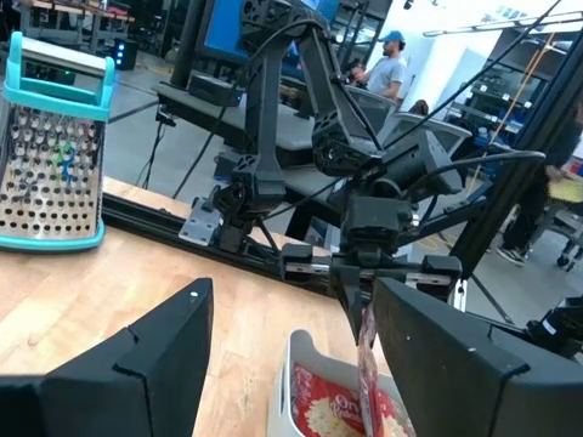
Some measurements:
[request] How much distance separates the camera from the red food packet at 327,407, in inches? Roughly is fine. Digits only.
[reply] 15
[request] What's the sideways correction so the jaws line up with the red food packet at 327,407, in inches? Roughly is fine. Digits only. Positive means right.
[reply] 2
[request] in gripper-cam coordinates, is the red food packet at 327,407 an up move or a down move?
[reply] down
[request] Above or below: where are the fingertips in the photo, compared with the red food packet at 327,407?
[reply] above
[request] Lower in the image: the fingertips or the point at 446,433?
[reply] the point at 446,433
